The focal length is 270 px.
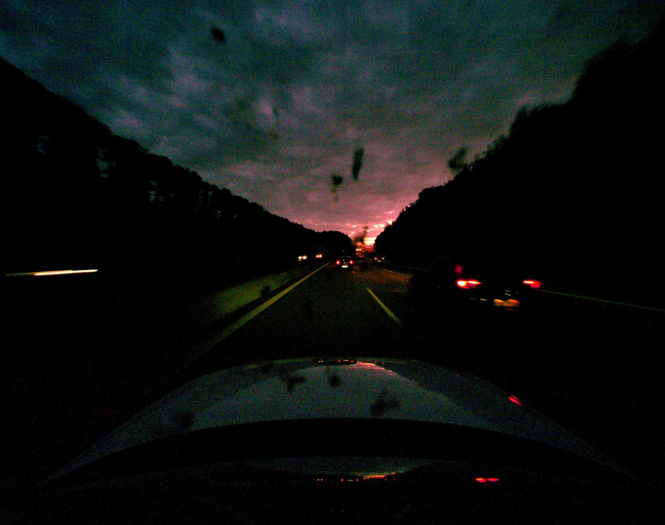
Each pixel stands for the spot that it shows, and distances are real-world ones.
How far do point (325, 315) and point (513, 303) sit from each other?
13.2 ft

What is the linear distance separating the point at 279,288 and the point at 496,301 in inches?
377

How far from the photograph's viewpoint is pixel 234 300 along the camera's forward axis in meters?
7.77

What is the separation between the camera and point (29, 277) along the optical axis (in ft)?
64.5

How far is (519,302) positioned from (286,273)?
43.4 ft

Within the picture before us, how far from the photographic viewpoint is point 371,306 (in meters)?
7.98

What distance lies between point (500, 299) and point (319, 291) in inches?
310

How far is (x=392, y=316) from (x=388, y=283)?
7.94 metres

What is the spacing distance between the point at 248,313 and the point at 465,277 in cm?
532

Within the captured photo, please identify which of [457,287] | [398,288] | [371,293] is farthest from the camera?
[398,288]

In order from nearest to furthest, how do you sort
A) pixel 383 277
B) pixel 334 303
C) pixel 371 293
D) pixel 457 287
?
pixel 457 287
pixel 334 303
pixel 371 293
pixel 383 277

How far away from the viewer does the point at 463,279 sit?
540cm

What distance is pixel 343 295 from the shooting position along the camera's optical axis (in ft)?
33.1

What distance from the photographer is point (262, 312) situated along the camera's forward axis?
23.6 ft

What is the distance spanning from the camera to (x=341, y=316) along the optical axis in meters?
6.64

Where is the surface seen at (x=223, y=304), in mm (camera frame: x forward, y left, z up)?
(6996, 2847, -1089)

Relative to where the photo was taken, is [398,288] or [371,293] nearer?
[371,293]

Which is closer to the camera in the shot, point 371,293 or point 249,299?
point 249,299

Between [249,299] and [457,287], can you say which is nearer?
[457,287]

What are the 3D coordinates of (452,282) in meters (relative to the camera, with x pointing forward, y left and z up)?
(5.76, -2.54, -0.42)

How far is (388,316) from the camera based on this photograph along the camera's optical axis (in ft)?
21.7

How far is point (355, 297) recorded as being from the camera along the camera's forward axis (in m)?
9.66

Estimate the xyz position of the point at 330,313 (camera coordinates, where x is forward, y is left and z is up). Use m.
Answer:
(7.07, 0.06, -1.33)
